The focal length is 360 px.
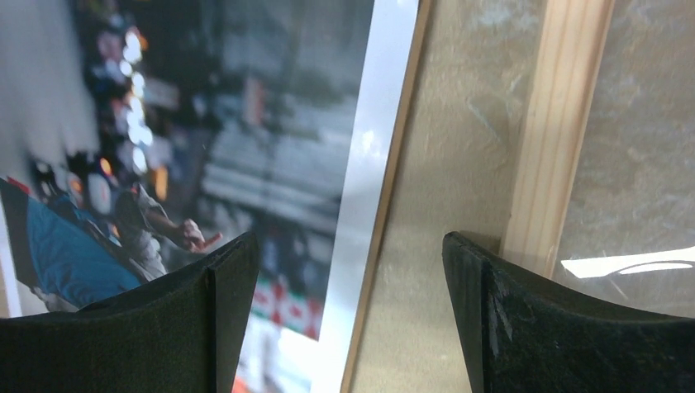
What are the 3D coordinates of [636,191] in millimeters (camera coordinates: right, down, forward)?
(101, -2, 121)

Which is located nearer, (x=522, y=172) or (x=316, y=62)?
(x=522, y=172)

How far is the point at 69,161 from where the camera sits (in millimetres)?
228

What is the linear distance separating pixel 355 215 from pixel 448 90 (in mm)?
65

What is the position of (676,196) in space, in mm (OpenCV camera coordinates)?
(111, 0, 117)

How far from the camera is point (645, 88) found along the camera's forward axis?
11.4 cm

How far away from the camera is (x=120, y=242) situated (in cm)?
23.1

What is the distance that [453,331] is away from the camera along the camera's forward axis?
160 mm

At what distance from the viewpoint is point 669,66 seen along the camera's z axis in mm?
110

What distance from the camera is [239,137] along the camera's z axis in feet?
0.570

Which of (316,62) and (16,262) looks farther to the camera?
(16,262)

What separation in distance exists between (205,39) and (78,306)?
0.760 ft

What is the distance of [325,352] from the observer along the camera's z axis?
18.8 centimetres

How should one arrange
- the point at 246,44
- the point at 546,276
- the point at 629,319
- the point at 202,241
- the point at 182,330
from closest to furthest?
the point at 629,319, the point at 182,330, the point at 546,276, the point at 246,44, the point at 202,241

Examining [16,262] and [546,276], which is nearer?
[546,276]

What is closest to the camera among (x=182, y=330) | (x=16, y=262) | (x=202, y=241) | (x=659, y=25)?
(x=182, y=330)

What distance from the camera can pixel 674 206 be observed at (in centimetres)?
11.8

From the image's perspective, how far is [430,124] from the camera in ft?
0.465

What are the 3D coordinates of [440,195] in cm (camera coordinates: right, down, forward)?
(3.8, 0.0, 14.7)

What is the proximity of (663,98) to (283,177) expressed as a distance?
0.478 feet

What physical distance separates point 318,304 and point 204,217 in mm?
78

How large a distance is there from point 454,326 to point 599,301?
9.2 cm

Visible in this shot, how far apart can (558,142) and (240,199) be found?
14.2cm
